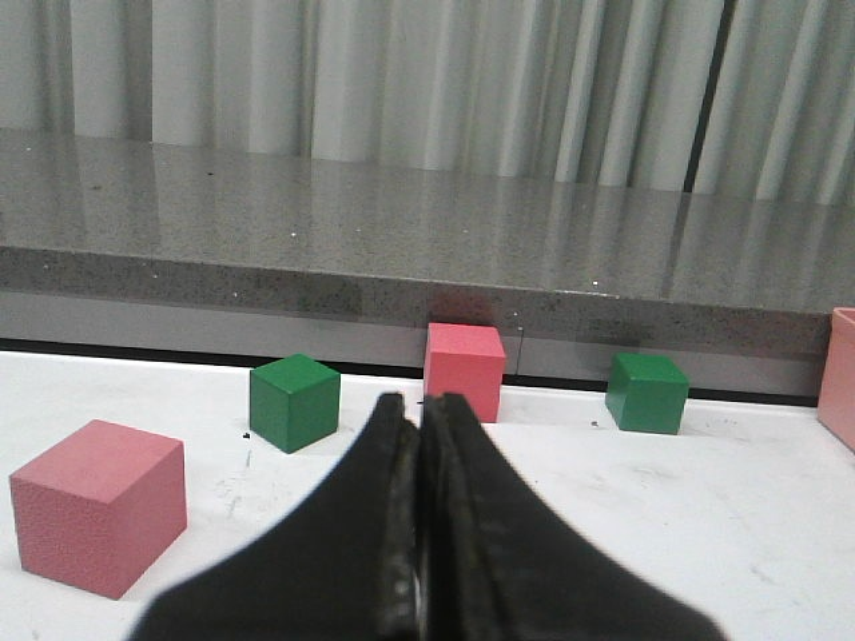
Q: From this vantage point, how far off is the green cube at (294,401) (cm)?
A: About 46 cm.
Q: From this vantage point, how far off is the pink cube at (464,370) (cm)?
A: About 52 cm.
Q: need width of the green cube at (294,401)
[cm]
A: About 6 cm.
